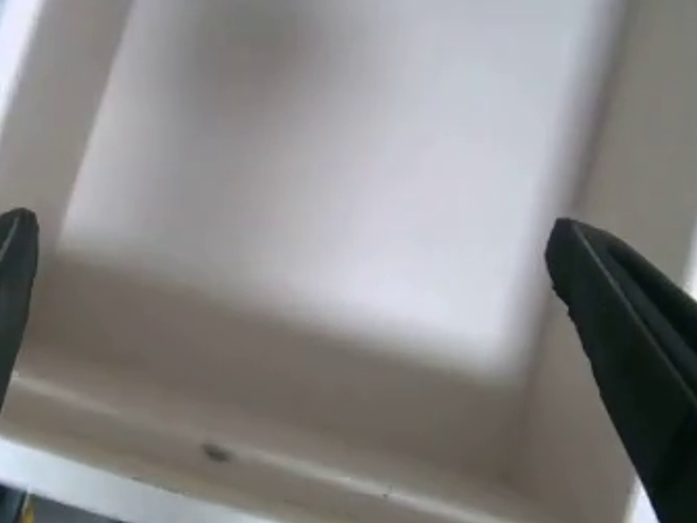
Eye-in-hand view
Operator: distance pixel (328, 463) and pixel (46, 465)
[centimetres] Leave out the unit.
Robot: 13.3
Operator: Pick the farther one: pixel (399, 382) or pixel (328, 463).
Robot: pixel (399, 382)
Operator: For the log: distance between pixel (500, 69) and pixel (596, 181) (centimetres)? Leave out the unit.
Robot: 9.9
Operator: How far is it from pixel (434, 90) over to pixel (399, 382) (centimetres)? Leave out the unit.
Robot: 19.5
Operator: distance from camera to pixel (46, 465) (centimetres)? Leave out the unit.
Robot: 25.5
